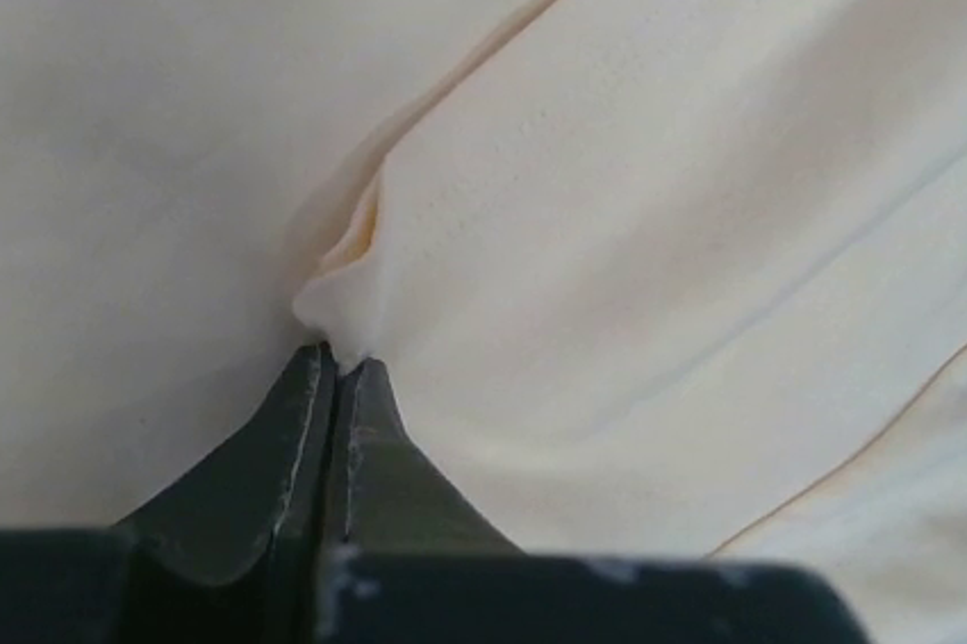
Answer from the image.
[request] How far off is the beige cloth located at (48, 21) from the hand's fingertips, in inches?
[reply] about 2.8 inches
